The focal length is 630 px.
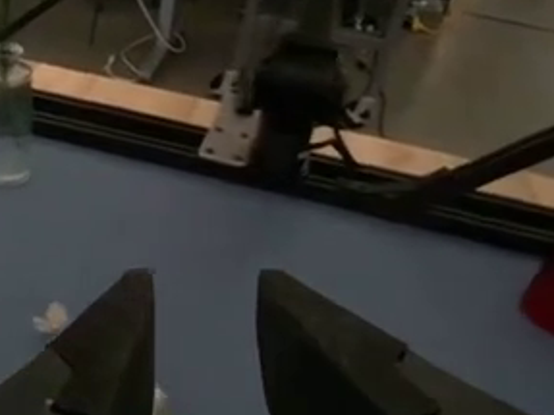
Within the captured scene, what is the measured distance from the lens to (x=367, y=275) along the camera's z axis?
1.950ft

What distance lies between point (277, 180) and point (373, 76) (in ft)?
8.556

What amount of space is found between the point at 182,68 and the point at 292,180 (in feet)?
7.949

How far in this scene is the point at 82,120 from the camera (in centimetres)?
68.5

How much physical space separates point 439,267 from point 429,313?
73 mm

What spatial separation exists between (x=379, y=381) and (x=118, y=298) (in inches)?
1.53

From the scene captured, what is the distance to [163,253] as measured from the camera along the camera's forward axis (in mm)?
548

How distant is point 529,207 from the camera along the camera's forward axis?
0.721 metres

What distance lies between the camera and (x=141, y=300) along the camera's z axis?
0.090 metres

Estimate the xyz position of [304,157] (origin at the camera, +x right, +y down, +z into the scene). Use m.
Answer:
(0.025, -0.053, 0.675)

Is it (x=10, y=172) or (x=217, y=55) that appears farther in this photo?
(x=217, y=55)

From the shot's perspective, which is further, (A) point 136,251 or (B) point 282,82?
(B) point 282,82

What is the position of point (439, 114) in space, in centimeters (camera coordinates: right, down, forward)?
(70.3, -41.6, 296.8)

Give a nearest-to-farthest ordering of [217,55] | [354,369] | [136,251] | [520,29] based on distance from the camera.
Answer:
1. [354,369]
2. [136,251]
3. [217,55]
4. [520,29]

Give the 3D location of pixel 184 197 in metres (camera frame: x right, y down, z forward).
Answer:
(-0.095, -0.010, 0.627)

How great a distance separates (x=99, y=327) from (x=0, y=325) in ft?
1.335

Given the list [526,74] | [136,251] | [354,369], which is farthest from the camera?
[526,74]

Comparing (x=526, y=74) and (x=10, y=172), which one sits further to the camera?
(x=526, y=74)

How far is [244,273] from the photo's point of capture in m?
0.555

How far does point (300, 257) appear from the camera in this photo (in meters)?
0.590

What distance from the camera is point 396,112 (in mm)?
2906

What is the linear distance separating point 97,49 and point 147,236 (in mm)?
2619

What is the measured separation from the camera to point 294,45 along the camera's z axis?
623mm
